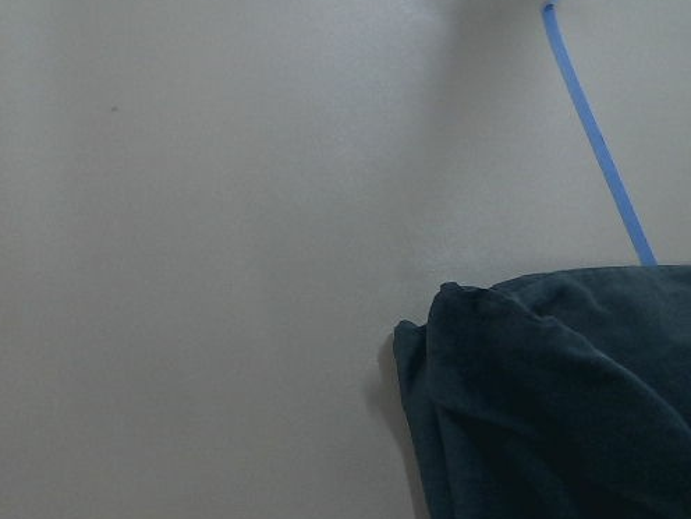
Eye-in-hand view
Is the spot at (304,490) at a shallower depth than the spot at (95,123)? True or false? True
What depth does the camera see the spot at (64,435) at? Around 0.273 m
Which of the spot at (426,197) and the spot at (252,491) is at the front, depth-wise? The spot at (252,491)
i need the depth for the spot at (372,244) Around 0.340 m
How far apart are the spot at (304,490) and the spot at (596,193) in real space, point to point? Around 0.239 m
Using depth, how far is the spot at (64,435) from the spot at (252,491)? Around 0.084 m
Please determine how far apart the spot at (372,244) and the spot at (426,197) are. Around 0.045 m
